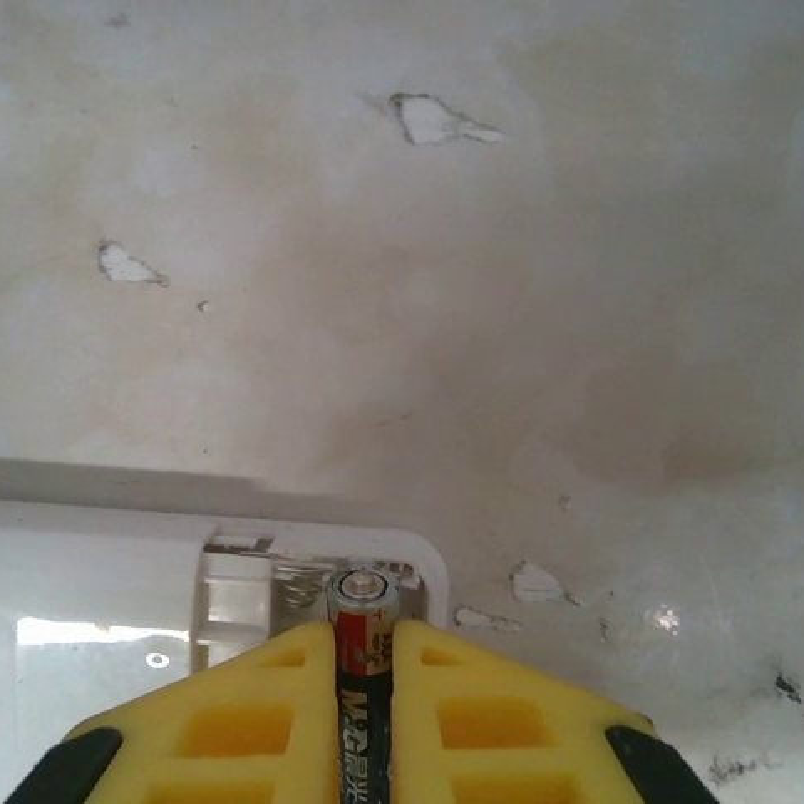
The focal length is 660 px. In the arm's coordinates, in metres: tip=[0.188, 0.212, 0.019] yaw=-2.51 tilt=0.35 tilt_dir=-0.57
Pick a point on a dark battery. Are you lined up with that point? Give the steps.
Dark battery: at (360, 660)
Going straight down, the gripper lands at: (373, 615)
Gap right in the image: about 0.000 m
Gap up in the image: about 0.002 m
Image right, in the arm's axes = (cos(yaw), sin(yaw)) = (cos(-2.51), sin(-2.51)) = (-0.807, -0.590)
Image up, in the arm's axes = (-sin(yaw), cos(yaw)) = (0.590, -0.807)
Move = gap right * image right + gap up * image up = 0.000 * (-0.807, -0.590) + 0.002 * (0.590, -0.807) = (0.001, -0.002) m
Target = tip + move = (0.188, 0.212) + (0.001, -0.002) = (0.189, 0.210) m
Length of the move = sqrt(0.001^2 + (-0.002)^2) = 0.002 m
Lined up (within 0.02 m)? 0.002 < 0.02, so yes
